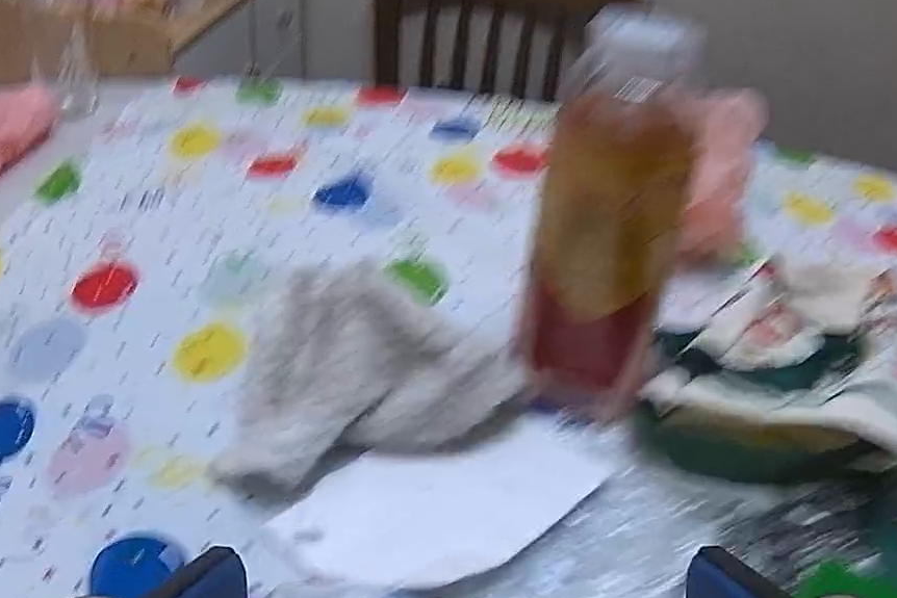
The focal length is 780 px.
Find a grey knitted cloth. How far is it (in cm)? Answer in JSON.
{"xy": [351, 361], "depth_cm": 33.0}
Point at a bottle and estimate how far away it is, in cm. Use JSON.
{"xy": [622, 150], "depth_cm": 29.3}
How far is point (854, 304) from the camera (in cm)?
43.7
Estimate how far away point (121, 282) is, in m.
0.435
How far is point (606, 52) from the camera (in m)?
0.284
